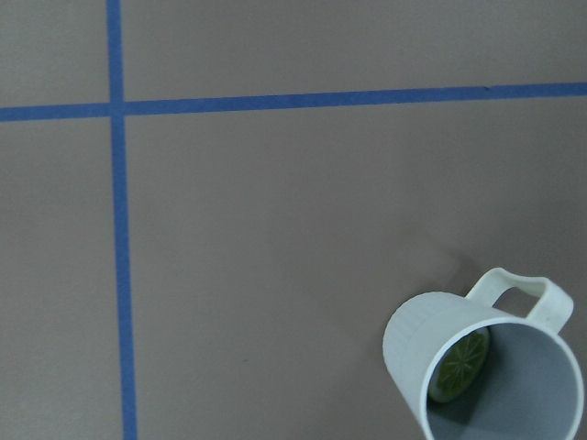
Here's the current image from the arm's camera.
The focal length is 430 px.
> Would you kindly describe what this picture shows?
A white mug lies on its side with a green object inside it, on a grey surface marked with crossing blue lines.
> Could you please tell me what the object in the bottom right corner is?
A white mug
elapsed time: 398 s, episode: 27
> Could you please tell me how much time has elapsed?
398 s
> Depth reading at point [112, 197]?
Estimated at 29.7 centimetres.
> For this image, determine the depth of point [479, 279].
Its depth is about 30.6 centimetres.
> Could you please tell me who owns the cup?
The photo can't show who owns the cup.
